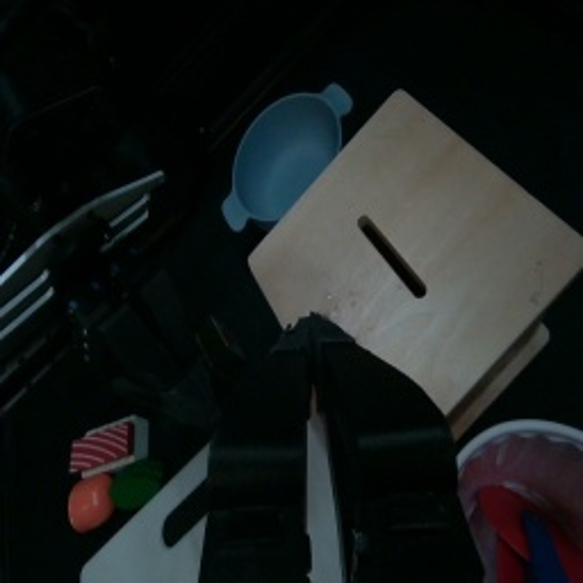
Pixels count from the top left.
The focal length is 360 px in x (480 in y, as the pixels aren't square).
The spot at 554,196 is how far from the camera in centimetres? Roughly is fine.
Approximately 29 cm.
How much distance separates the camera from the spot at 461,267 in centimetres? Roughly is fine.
Approximately 21 cm.
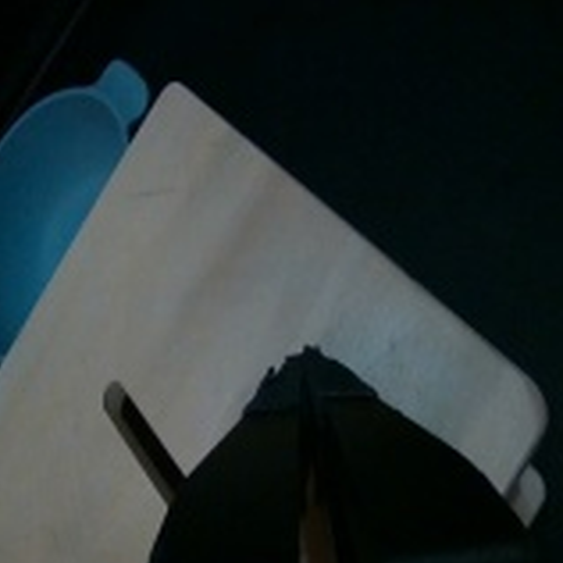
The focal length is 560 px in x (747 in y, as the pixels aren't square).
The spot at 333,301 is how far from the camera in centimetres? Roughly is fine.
Approximately 14 cm.
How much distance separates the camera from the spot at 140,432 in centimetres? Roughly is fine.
Approximately 16 cm.
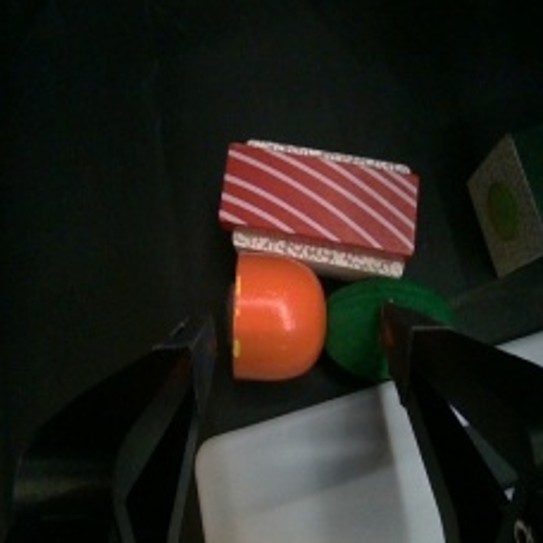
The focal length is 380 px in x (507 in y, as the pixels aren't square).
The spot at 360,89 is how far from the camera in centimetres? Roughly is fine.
Approximately 18 cm.
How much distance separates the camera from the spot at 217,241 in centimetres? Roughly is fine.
Approximately 18 cm.
